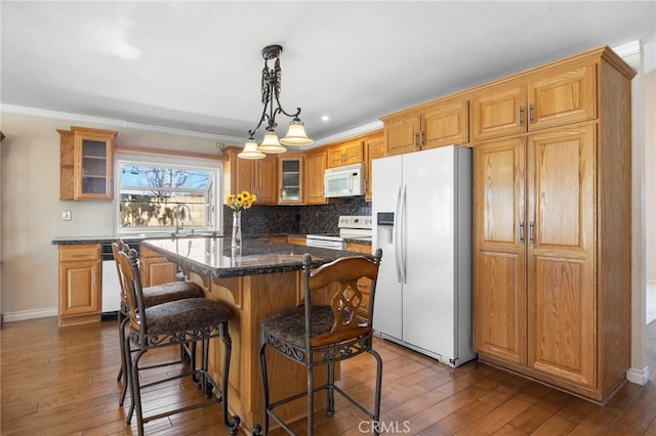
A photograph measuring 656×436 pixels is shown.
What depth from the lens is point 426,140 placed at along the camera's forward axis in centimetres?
323

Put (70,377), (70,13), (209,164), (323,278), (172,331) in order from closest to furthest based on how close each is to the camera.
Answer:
(323,278), (172,331), (70,13), (70,377), (209,164)

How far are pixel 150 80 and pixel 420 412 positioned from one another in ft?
11.2

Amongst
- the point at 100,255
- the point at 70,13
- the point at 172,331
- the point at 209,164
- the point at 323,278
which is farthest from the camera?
the point at 209,164

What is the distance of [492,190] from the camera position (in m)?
2.78

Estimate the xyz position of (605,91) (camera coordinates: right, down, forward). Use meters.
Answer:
(1.76, -0.80, 2.27)

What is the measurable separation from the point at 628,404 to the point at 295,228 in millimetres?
4637

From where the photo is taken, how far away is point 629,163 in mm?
2537

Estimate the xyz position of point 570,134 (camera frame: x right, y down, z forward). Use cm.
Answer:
(159, -55, 235)

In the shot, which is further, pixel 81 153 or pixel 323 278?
pixel 81 153

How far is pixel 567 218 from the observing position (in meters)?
2.36

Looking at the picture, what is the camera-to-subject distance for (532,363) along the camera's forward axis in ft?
8.30

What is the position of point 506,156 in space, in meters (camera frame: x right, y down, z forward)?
(1.34, -0.46, 2.68)

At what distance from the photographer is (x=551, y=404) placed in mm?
2264

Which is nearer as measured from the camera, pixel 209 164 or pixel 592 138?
pixel 592 138

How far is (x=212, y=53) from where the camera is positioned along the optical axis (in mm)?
2689

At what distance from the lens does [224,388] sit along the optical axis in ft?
6.50

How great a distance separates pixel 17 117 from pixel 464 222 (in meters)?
4.84

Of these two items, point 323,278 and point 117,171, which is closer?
point 323,278

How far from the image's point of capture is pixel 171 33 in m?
2.39

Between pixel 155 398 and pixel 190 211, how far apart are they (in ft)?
10.7

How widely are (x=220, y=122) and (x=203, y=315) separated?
333cm

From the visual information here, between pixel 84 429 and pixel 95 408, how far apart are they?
8.7 inches
